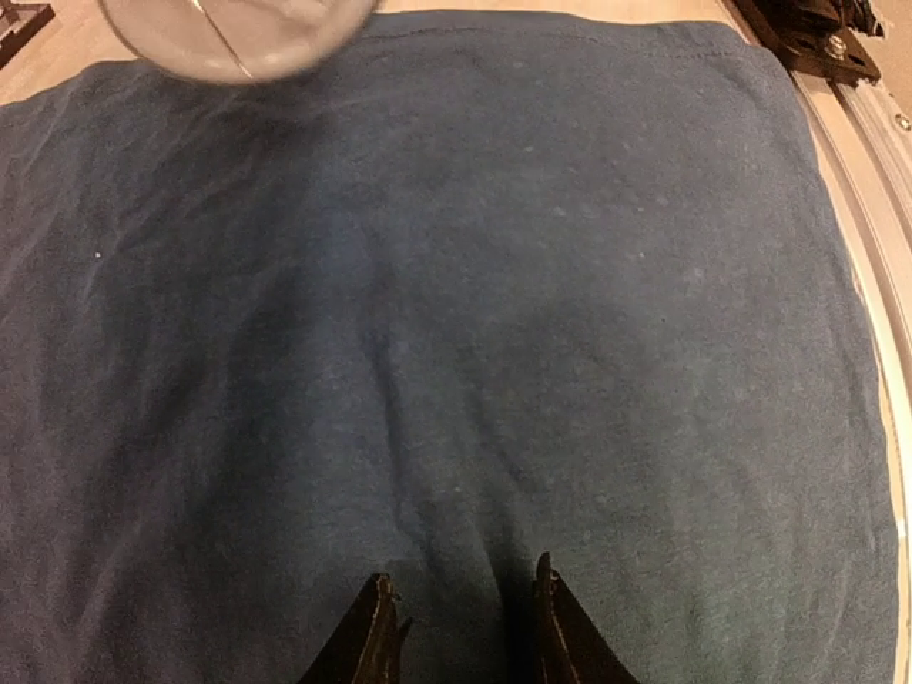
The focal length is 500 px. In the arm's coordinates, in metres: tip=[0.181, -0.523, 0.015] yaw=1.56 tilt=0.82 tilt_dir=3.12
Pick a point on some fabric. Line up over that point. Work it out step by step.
Fabric: at (438, 309)
Spot straight below the gripper: (463, 589)
Offset right in the image ≈ -0.005 m
Offset up in the image ≈ 0.064 m
Image right, in the arm's axes = (cos(yaw), sin(yaw)) = (cos(1.56), sin(1.56)) = (0.011, 1.000)
Image up, in the arm's axes = (-sin(yaw), cos(yaw)) = (-1.000, 0.011)
Move = offset right * image right + offset up * image up = -0.005 * (0.011, 1.000) + 0.064 * (-1.000, 0.011) = (-0.064, -0.004) m
Target = tip + move = (0.181, -0.523) + (-0.064, -0.004) = (0.117, -0.527) m
Distance to move = sqrt((-0.064)^2 + (-0.004)^2) = 0.064 m
Lined up before the move (within 0.02 m)? 0.064 >= 0.02, so no
